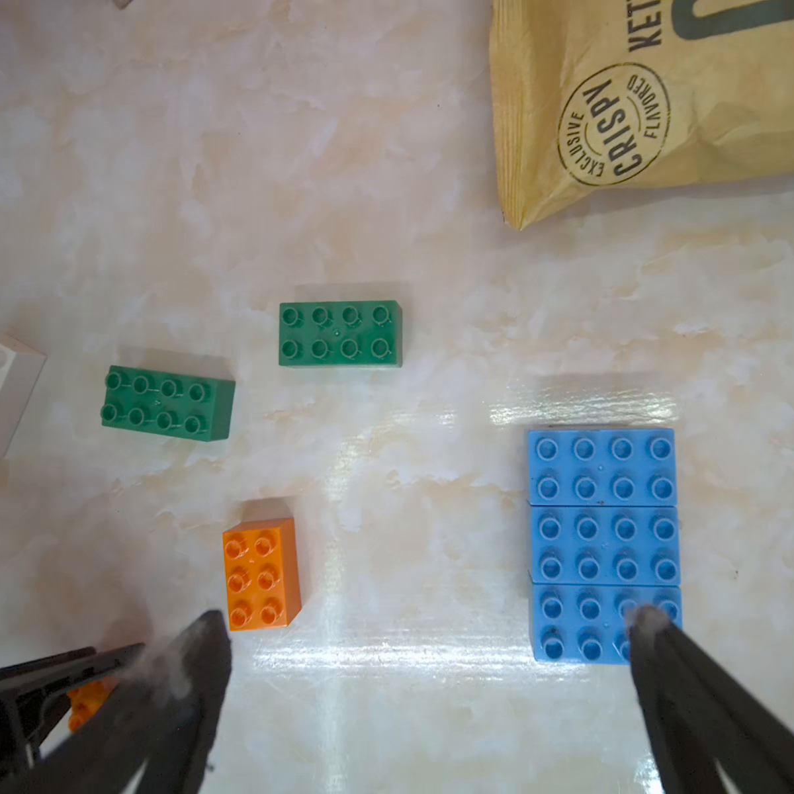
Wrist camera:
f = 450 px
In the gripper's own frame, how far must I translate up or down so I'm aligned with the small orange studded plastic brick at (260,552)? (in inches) 3.4 inches down
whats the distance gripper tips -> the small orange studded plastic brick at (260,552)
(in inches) 6.4 inches
